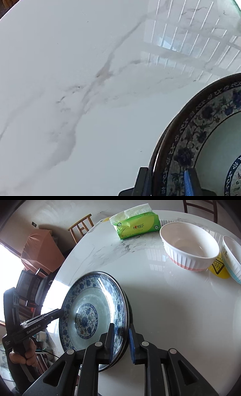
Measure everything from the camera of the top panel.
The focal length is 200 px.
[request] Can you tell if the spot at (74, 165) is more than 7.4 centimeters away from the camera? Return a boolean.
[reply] True
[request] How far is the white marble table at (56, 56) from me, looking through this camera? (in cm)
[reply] The white marble table at (56, 56) sits about 20.6 centimeters away.
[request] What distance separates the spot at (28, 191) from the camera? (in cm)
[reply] Estimated at 14.5 centimeters.
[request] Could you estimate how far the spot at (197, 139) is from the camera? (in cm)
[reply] Around 13.2 centimeters.
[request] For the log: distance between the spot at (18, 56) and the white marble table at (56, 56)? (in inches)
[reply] Close to 2.0 inches.
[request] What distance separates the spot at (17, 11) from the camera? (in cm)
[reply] 25.3 centimeters from the camera.
